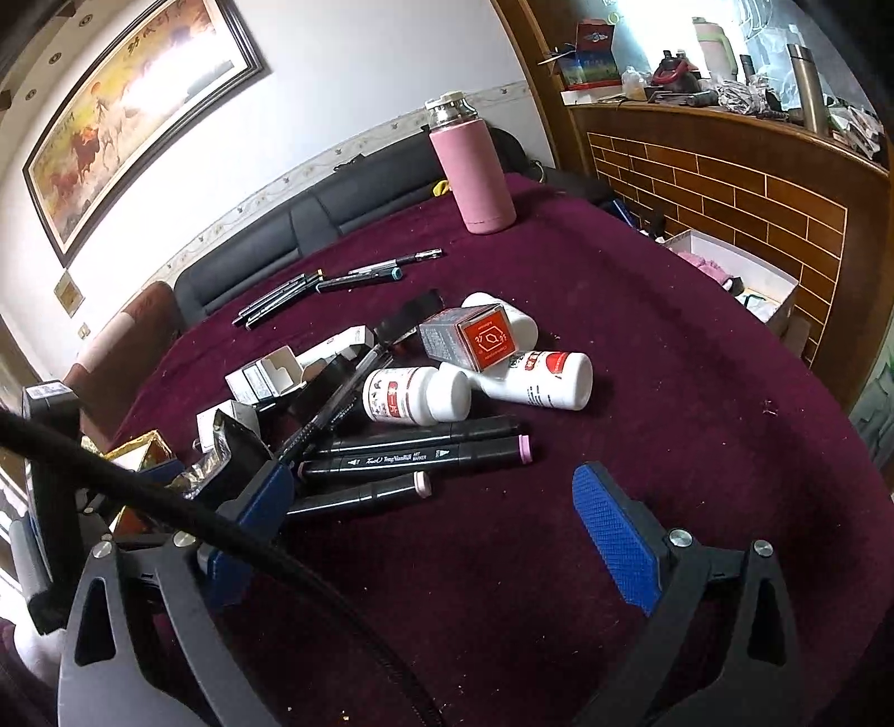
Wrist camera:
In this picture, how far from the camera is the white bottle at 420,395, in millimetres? 198
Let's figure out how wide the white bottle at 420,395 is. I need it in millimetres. 35
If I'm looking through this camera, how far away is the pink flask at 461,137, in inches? 13
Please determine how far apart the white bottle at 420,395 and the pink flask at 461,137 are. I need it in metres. 0.30
